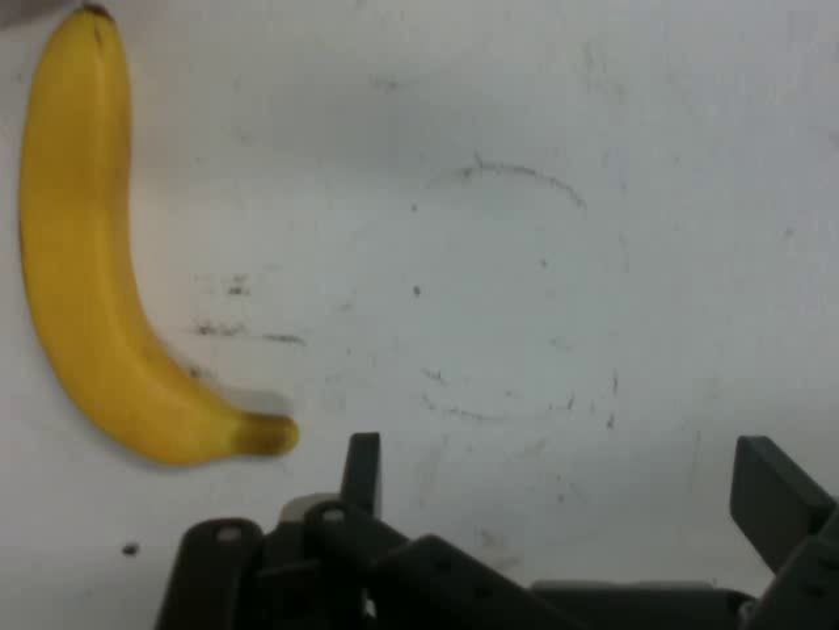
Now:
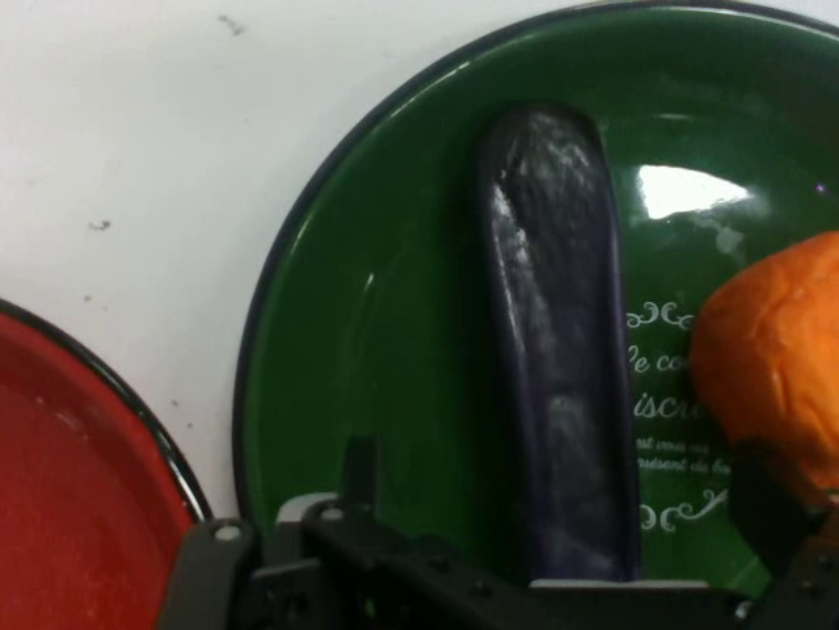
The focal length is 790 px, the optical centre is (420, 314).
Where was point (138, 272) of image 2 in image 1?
out of view
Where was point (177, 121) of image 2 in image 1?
out of view
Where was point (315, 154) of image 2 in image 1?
out of view
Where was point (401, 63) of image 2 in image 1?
out of view
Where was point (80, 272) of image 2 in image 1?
out of view
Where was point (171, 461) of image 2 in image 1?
out of view
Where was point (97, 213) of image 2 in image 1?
out of view
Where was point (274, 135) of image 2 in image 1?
out of view
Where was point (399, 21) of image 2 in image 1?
out of view
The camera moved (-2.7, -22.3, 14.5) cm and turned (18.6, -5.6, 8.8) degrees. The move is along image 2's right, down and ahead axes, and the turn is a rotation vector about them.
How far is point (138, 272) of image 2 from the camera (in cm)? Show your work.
Same point in image 1: out of view, so can't triangulate
Depth ≈ 24.3 cm
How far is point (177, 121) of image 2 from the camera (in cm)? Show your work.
Same point in image 1: out of view, so can't triangulate
Depth ≈ 25.0 cm
